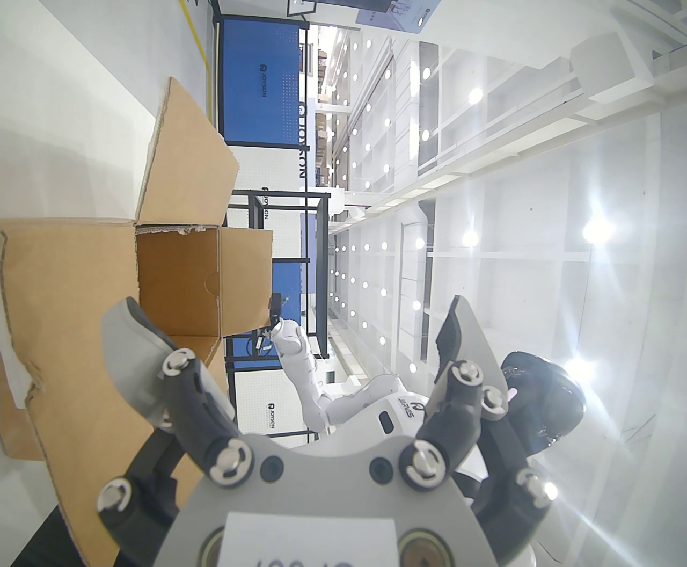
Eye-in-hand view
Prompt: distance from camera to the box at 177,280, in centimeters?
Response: ~50.0 centimeters

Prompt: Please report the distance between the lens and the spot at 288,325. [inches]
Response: ~33.5 inches

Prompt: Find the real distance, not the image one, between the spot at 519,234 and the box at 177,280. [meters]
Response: ~4.997 meters

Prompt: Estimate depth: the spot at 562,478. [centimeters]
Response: ~303.0 centimeters

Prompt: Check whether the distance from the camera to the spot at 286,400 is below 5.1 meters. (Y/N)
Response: Y

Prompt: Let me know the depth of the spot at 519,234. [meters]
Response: ~4.062 meters

